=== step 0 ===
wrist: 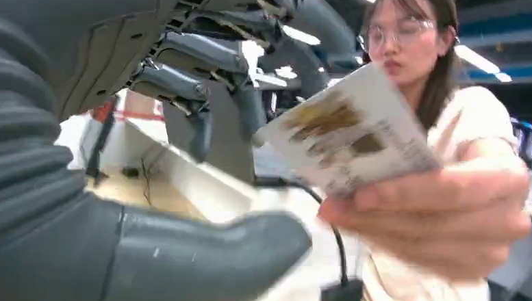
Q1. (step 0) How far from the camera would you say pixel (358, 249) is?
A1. The camera is 39.7 centimetres from pixel (358, 249).

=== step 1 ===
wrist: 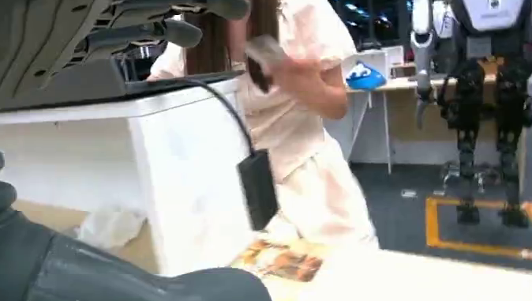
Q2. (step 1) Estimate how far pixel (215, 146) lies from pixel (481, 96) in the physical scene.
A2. About 175.3 centimetres apart.

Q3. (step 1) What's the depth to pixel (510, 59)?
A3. The depth is 158.2 centimetres.

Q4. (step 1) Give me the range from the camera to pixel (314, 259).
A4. Pixel (314, 259) sits about 46.8 centimetres away.

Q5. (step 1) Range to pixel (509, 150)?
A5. Estimated at 168.7 centimetres.

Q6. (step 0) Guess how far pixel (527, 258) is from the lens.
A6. 189.0 centimetres.

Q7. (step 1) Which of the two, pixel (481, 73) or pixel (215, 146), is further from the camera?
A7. That would be pixel (481, 73).

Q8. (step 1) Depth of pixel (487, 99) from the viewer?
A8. Around 179.2 centimetres.

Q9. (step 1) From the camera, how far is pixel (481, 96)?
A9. 172.9 centimetres from the camera.

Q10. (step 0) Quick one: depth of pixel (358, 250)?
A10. Around 39.7 centimetres.

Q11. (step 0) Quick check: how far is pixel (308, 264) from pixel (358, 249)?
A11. Roughly 8.4 centimetres in a straight line.

